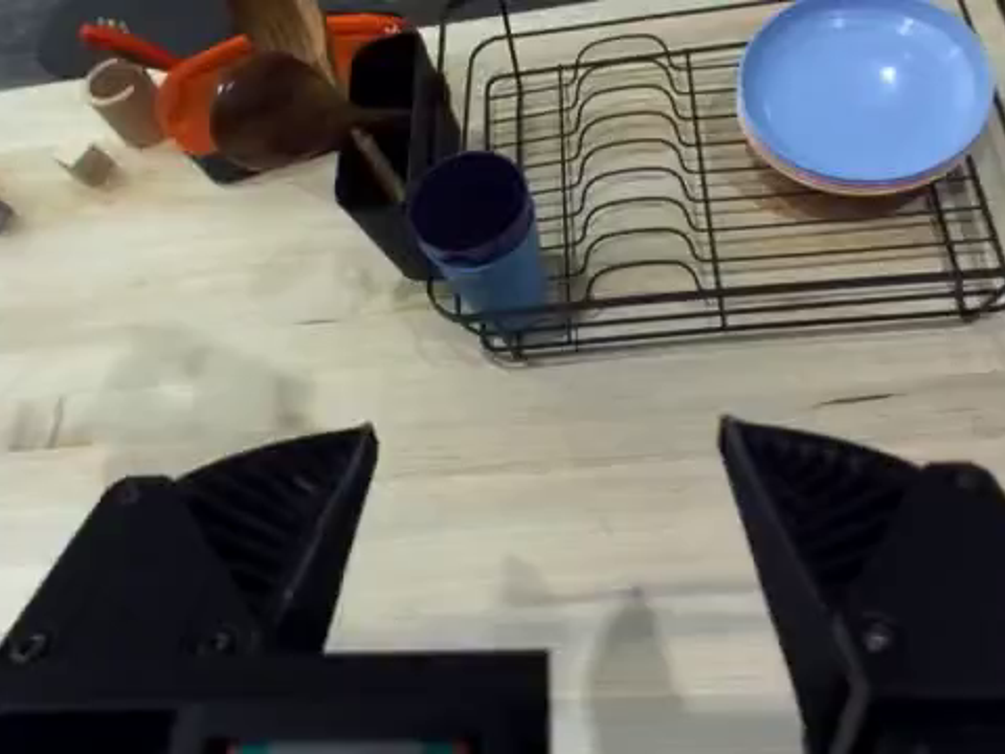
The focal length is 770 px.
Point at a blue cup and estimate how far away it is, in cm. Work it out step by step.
Pixel: (470, 206)
Edge pixels: (436, 263), (535, 223)
Size in the image = √((535 − 436)² + (263 − 223)²) = 107 px
True size ≈ 6.4 cm
Depth = focal length × true size ÷ size in the image = 770 × 6.4 ÷ 107 = 46.1 cm
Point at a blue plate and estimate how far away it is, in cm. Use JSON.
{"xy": [865, 76], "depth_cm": 58.3}
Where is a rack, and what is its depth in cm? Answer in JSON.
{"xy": [698, 250], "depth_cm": 58.1}
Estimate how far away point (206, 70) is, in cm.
62.7
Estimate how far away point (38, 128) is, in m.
0.769
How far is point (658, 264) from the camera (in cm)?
58.2
